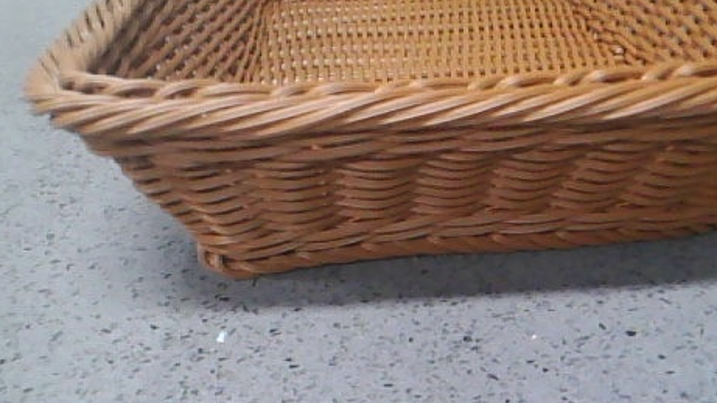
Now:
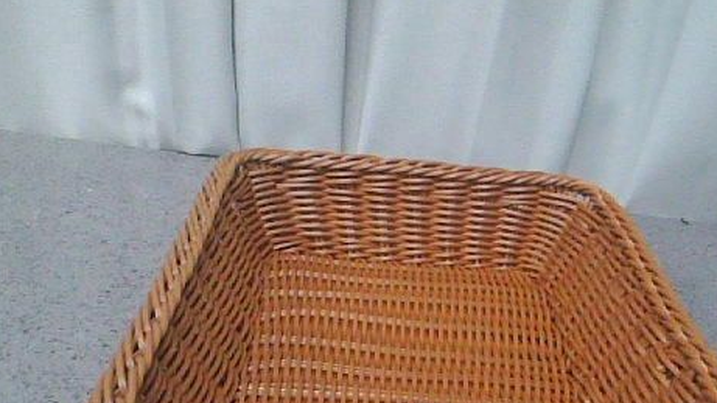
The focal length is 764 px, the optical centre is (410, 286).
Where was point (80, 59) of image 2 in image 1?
out of view
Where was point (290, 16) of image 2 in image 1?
out of view
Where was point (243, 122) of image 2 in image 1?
out of view
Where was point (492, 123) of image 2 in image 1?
out of view
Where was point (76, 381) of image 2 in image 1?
hidden
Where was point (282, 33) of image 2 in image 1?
out of view
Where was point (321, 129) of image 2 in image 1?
out of view
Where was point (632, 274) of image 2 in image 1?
out of view
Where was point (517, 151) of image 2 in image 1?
out of view
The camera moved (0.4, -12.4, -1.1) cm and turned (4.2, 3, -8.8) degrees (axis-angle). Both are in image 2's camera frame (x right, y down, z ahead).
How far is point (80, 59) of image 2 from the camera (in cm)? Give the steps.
Same point in image 1: out of view, so can't triangulate
Depth by eye ~ 57.9 cm
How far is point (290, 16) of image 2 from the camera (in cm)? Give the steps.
Same point in image 1: out of view, so can't triangulate
Depth by eye ~ 54.8 cm
